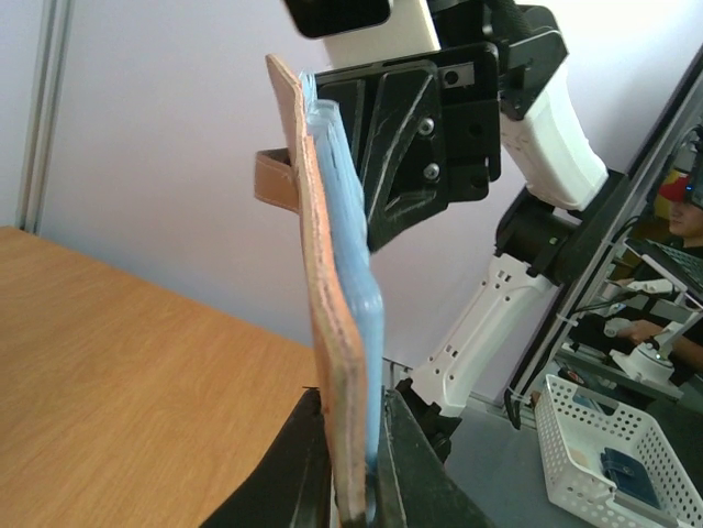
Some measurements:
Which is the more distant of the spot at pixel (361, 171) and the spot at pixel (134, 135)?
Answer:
The spot at pixel (134, 135).
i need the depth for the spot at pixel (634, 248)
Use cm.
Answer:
Approx. 68.8 centimetres.
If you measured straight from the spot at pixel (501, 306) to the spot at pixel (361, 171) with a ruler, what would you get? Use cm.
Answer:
Approx. 36.7 centimetres.
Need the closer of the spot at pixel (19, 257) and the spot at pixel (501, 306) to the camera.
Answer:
The spot at pixel (501, 306).
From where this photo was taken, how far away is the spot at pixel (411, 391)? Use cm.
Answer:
Approx. 51.3 centimetres.
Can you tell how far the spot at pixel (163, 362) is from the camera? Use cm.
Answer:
Approx. 62.3 centimetres.
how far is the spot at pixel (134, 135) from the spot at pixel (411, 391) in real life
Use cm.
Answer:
Approx. 65.1 centimetres.
